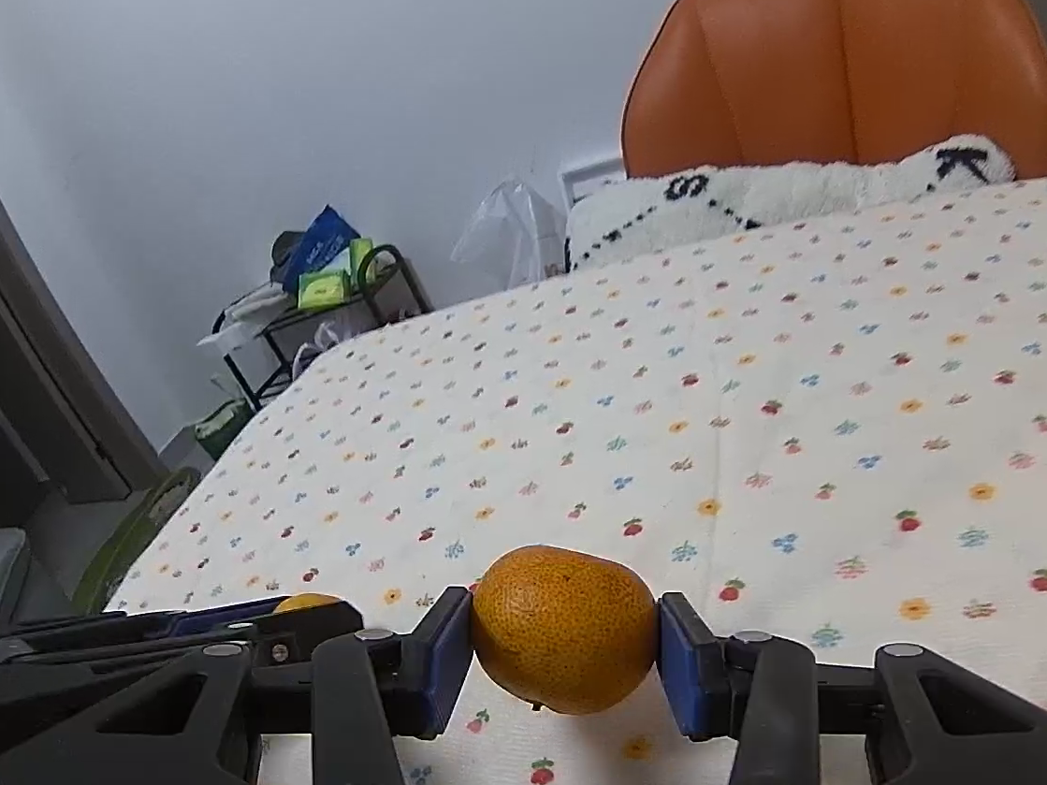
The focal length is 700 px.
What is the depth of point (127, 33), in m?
1.536
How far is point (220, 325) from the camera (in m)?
1.930
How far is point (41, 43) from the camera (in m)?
1.571
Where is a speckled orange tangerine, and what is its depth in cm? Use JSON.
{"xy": [560, 623], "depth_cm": 12.5}
